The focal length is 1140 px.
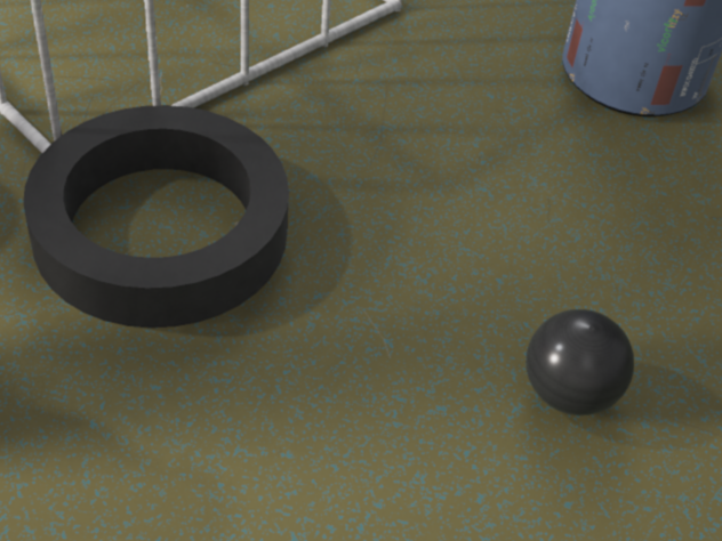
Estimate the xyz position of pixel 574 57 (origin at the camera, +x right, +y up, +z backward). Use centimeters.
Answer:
(10.4, 10.4, -56.0)

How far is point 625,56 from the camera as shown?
533mm

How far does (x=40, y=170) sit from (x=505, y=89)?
0.757 feet

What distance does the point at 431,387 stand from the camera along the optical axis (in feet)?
1.442

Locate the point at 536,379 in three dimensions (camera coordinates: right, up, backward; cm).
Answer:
(6.4, -4.0, -42.0)

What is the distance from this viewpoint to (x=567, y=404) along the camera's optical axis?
416 mm

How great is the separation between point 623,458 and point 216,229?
19.2 centimetres

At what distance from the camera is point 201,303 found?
17.51 inches

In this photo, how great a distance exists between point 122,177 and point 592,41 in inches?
9.00

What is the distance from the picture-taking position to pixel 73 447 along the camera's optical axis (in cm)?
40.9

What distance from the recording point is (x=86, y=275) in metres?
0.433

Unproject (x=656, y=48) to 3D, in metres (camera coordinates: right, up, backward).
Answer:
(0.135, 0.102, -0.525)

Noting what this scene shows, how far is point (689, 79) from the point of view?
54.1 centimetres

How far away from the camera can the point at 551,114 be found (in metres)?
0.555

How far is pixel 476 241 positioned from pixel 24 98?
0.223 metres

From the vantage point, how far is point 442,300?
1.541 feet
